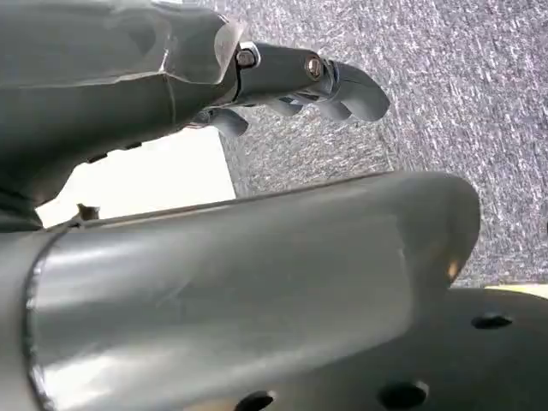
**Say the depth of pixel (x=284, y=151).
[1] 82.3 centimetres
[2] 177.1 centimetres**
1

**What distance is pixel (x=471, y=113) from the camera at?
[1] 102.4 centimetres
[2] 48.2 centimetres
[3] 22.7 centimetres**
2

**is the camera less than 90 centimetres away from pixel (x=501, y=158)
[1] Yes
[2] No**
1

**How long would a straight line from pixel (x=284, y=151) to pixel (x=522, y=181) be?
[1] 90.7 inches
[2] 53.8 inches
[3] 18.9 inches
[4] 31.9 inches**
3

